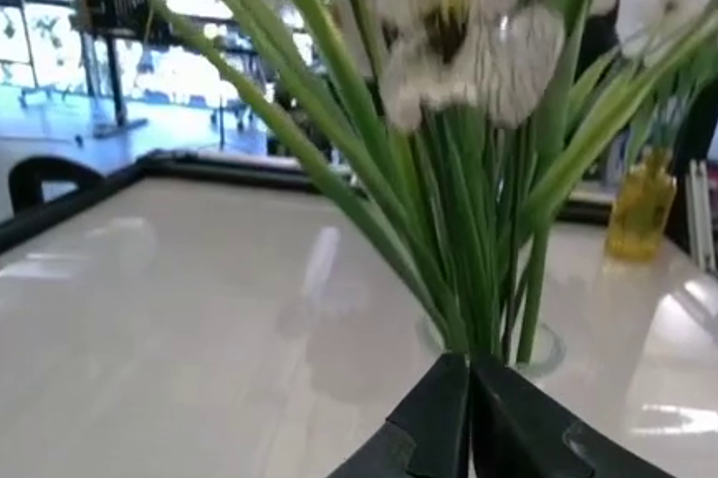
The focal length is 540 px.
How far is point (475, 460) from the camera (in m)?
0.095
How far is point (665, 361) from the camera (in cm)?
49.1
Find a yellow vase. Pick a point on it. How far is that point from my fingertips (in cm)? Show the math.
Where the fingertips would meet: at (466, 379), depth: about 11.0 cm
Yellow vase: at (637, 214), depth: about 65.4 cm
Ahead = object depth - fingertip depth = 65.4 - 11.0 = 54.4 cm
Right of the fingertips: about 26.0 cm
Down from the fingertips: about -10.7 cm
Straight-line distance = sqrt(ahead^2 + right^2 + down^2) = sqrt(54.4^2 + 26.0^2 + (-10.7)^2) = 61.2 cm
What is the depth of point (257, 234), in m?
0.664
